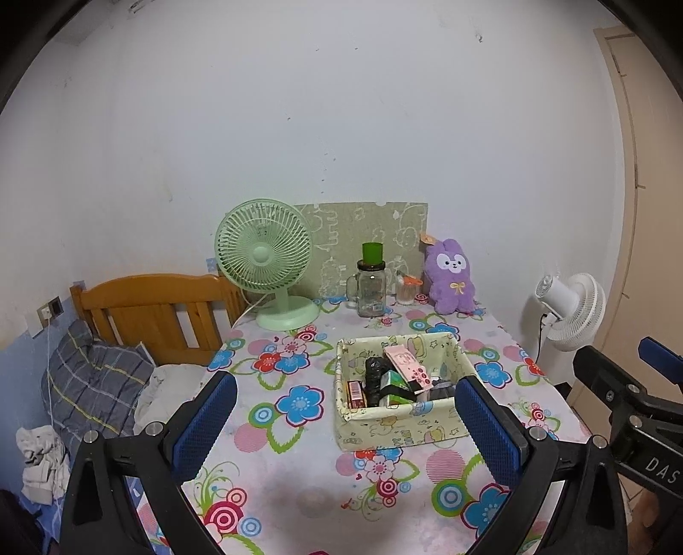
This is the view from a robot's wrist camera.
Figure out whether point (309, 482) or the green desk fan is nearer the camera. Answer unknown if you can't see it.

point (309, 482)

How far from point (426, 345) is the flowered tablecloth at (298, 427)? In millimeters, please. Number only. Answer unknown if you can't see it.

249

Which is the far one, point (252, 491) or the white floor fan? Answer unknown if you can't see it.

white floor fan

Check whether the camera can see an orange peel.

Nope.

